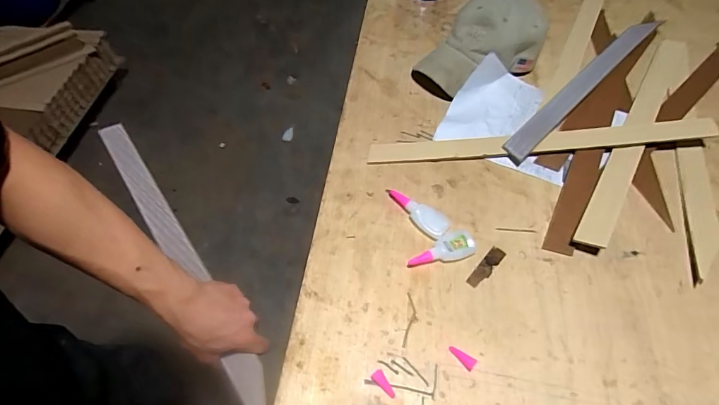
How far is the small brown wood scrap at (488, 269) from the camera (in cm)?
56.1
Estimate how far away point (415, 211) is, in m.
0.598
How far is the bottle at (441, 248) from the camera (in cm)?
57.1
